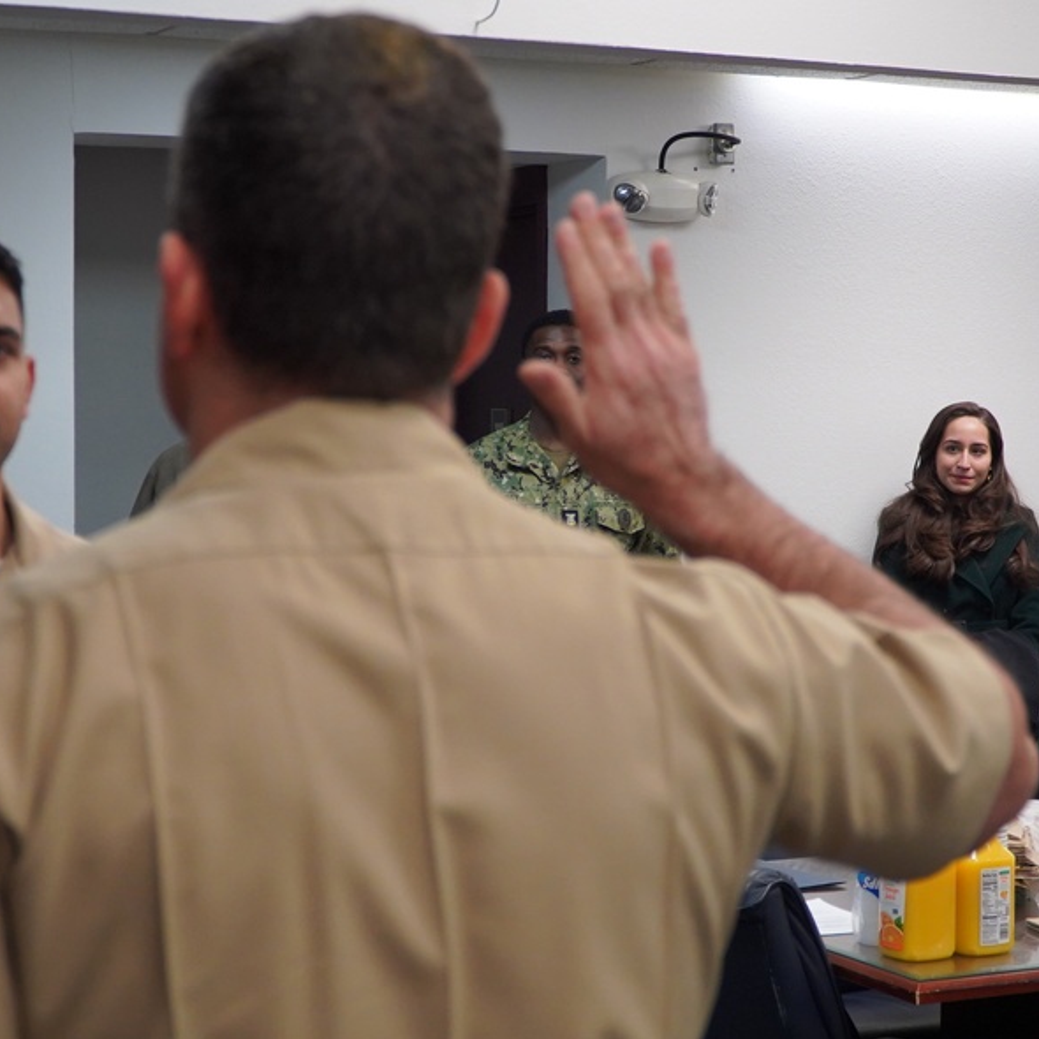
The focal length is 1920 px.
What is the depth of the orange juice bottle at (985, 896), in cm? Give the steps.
Opposite edges: (996, 836), (994, 955)
Real size ~ 18.2 cm
Apparent size = sqrt((996 - 994)**2 + (955 - 836)**2) = 119 px
Depth = focal length * real size / apparent size = 1920 * 18.2 / 119 = 293.6 cm
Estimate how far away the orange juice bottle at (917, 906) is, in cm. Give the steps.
Opposite edges: (954, 862), (885, 955)
Real size ~ 17.8 cm
Apparent size = sqrt((954 - 885)**2 + (955 - 862)**2) = 116 px
Depth = focal length * real size / apparent size = 1920 * 17.8 / 116 = 294.6 cm
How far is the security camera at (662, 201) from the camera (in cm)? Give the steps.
Opposite edges: (611, 197), (714, 197)
Real size ~ 30.0 cm
Apparent size = 714 - 611 = 103 px
Depth = focal length * real size / apparent size = 1920 * 30.0 / 103 = 559.2 cm
